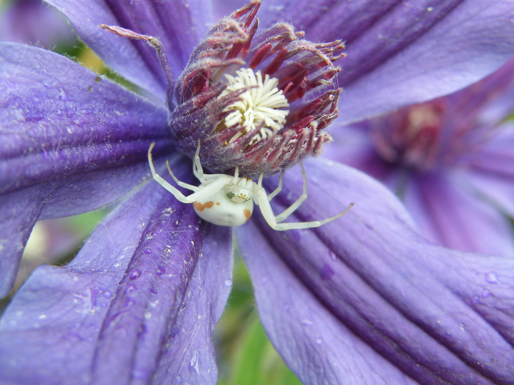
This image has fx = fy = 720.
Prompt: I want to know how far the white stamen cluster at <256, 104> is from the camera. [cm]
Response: Approximately 7.4 centimetres

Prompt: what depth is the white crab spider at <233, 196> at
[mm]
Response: Approximately 74 millimetres

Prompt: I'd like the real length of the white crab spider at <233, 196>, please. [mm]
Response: Approximately 19 millimetres

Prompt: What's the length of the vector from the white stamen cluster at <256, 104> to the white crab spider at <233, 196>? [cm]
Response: Approximately 1.0 centimetres

